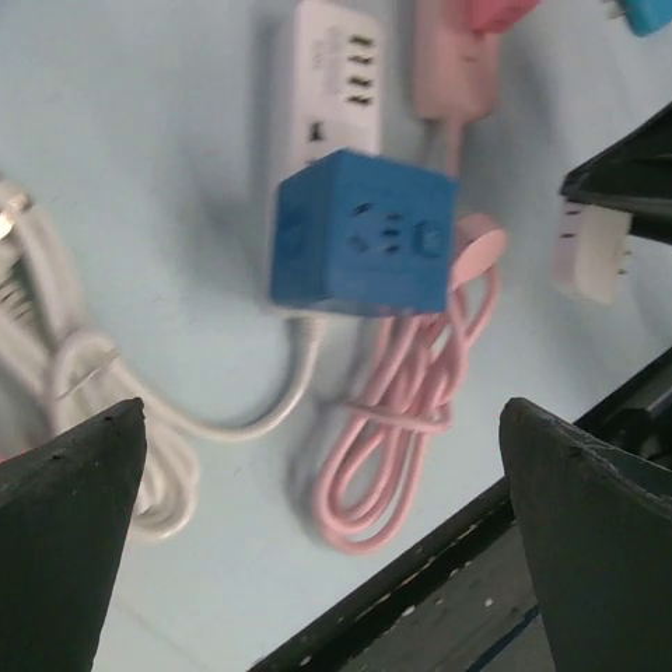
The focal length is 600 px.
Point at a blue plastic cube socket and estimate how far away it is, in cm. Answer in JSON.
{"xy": [366, 206], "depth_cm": 23.6}
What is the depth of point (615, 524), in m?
0.09
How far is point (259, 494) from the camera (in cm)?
31.0
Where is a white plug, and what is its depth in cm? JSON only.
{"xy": [592, 231], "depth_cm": 31.9}
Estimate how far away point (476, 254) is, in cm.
31.8
